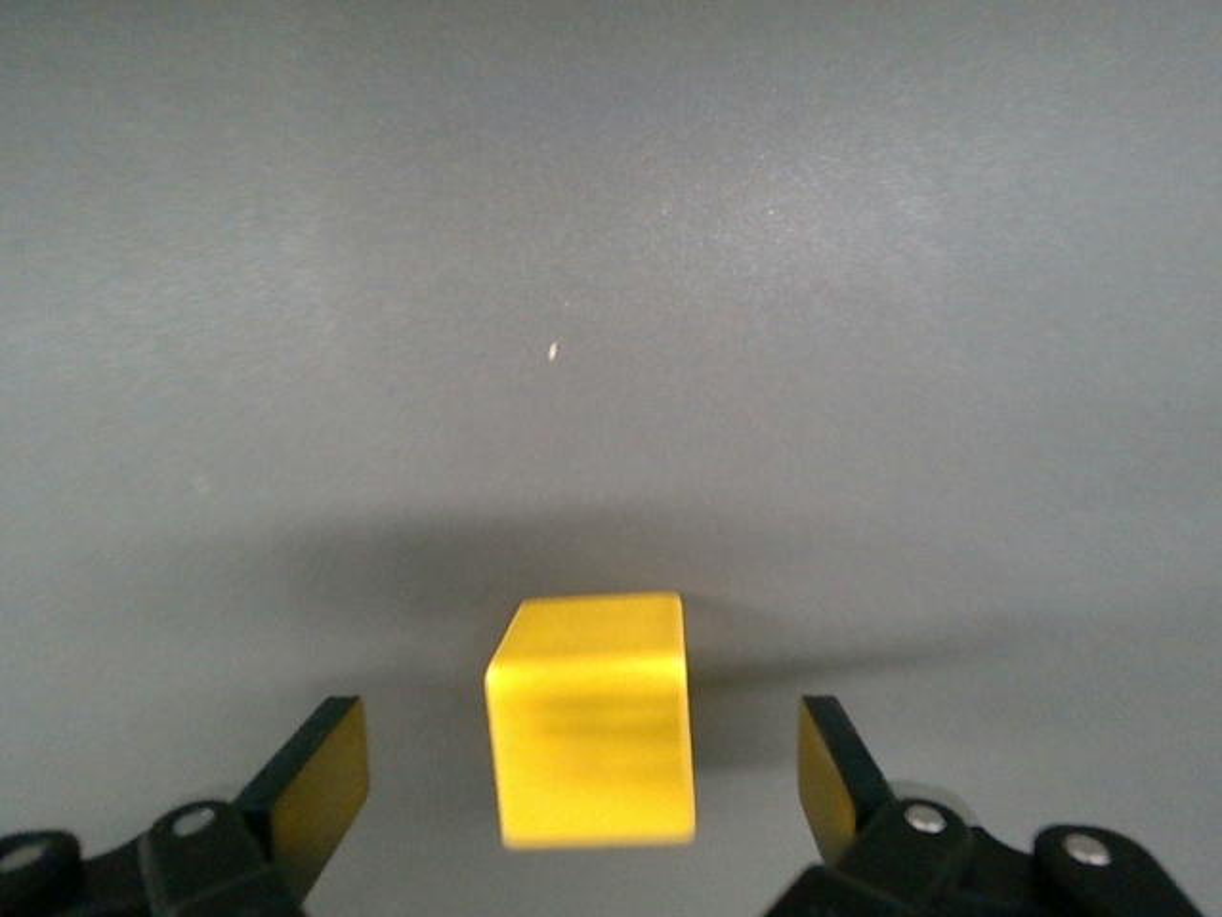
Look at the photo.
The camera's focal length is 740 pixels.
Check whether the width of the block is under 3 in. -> Yes.
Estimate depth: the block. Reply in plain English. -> It's 7.1 in away.
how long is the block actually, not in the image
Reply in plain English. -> Approximately 2.7 in.
